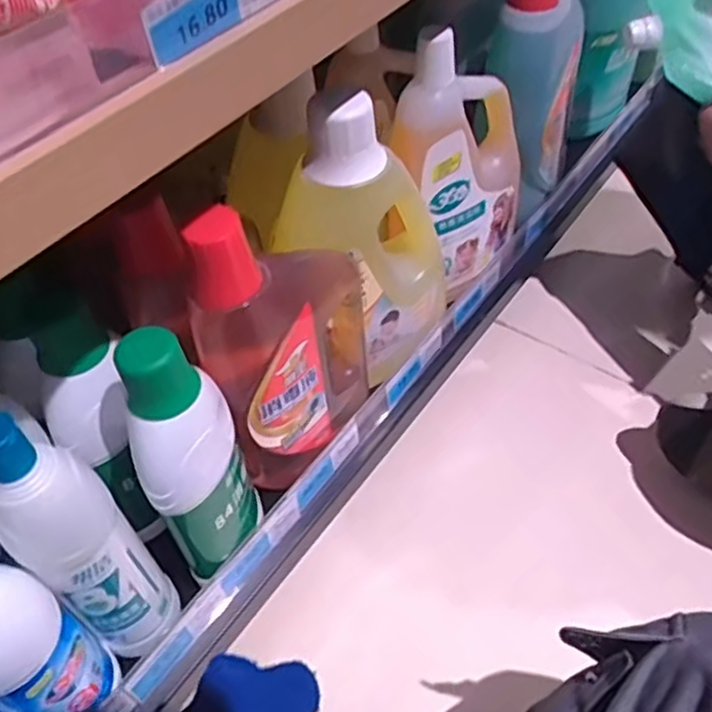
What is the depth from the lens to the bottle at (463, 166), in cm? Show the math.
Opposite edges: (419, 40), (498, 251)
Physical size parallel to the image plane ≈ 22.0 cm
Size in pixels = √((498 − 419)² + (251 − 40)²) = 225 px
Focal length ≈ 690 px
Distance = focal length × physical size ÷ size in pixels = 690 × 22.0 ÷ 225 = 67.5 cm
